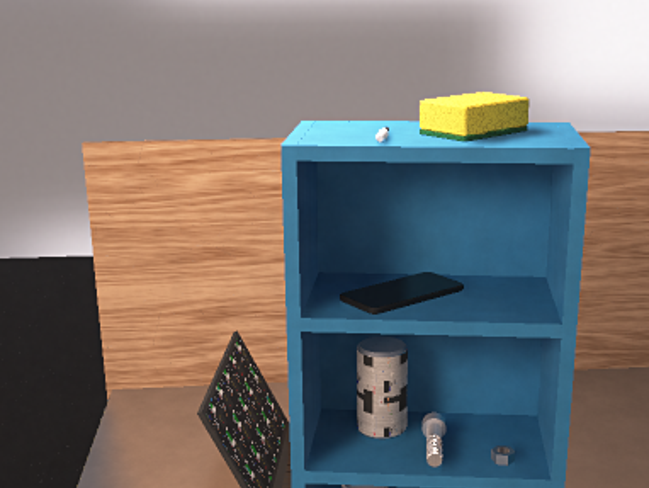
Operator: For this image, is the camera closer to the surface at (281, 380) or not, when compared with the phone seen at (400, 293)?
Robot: no
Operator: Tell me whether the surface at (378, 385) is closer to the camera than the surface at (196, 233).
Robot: yes
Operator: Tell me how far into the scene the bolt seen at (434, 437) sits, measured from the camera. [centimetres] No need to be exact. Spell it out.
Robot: one hundred nineteen centimetres
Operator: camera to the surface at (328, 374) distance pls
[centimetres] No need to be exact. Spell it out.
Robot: one hundred thirty-one centimetres
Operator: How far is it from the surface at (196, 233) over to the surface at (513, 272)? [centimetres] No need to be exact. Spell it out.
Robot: seventy-eight centimetres
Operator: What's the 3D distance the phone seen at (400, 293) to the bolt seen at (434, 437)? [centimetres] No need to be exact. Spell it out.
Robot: nineteen centimetres
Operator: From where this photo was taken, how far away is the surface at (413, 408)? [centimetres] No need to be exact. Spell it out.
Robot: one hundred thirty-one centimetres
